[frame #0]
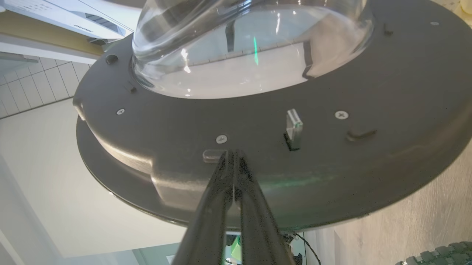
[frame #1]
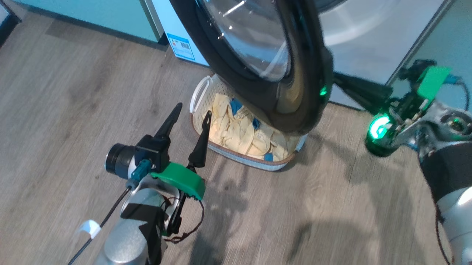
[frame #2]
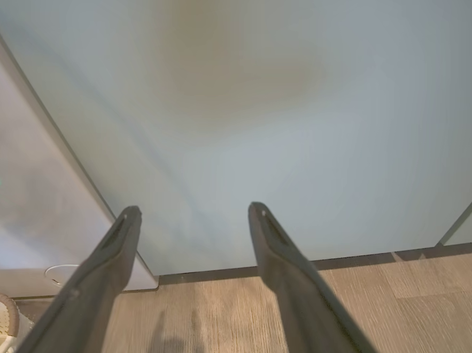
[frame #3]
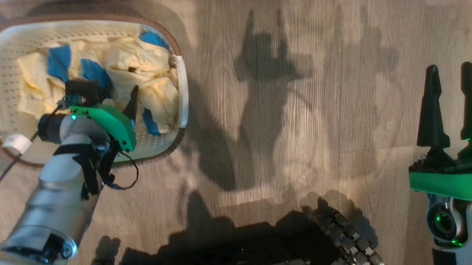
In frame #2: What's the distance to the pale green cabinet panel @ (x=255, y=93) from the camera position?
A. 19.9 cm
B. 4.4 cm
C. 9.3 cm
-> A. 19.9 cm
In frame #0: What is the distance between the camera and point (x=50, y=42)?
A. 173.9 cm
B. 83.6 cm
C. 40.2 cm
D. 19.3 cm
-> C. 40.2 cm
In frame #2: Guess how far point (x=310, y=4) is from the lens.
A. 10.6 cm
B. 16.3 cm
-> B. 16.3 cm
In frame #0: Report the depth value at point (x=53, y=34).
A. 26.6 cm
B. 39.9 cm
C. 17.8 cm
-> B. 39.9 cm
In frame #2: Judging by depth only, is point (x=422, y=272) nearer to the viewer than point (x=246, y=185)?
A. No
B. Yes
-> A. No
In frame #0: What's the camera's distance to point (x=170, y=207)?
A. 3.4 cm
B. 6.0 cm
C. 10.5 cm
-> C. 10.5 cm
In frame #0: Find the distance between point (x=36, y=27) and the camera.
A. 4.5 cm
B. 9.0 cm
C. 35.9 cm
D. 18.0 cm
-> C. 35.9 cm
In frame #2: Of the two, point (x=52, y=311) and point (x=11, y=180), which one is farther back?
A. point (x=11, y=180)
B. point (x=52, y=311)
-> A. point (x=11, y=180)
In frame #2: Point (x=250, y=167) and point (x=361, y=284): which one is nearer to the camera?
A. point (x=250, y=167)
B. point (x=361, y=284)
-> A. point (x=250, y=167)
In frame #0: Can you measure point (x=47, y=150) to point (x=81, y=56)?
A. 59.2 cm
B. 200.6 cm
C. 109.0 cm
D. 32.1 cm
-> C. 109.0 cm
